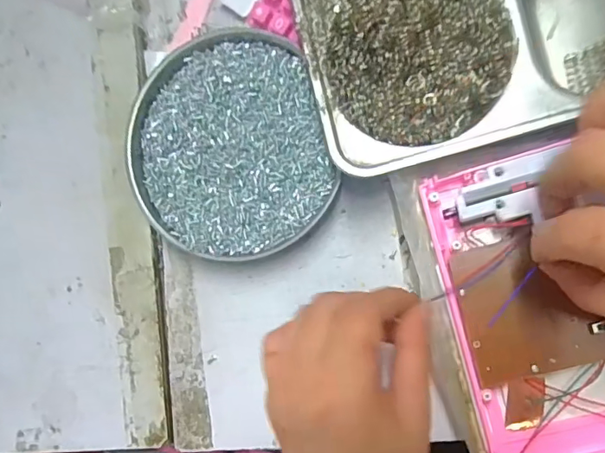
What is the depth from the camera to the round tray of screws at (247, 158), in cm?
31.8
